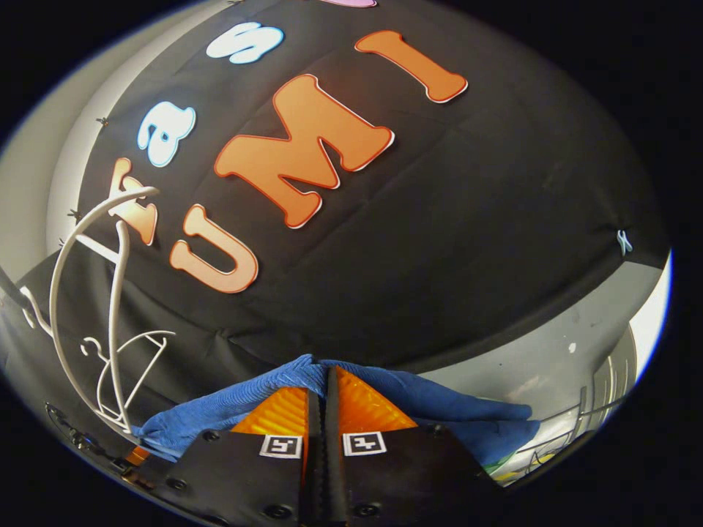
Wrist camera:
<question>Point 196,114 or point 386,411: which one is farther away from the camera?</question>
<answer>I'd go with point 196,114.</answer>
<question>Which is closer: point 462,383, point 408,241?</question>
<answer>Point 408,241 is nearer the lens.</answer>
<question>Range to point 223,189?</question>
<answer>I'd say 525 mm.</answer>
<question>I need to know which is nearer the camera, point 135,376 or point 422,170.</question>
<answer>The nearer one is point 422,170.</answer>
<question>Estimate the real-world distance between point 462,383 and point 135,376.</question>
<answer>~1630 mm</answer>
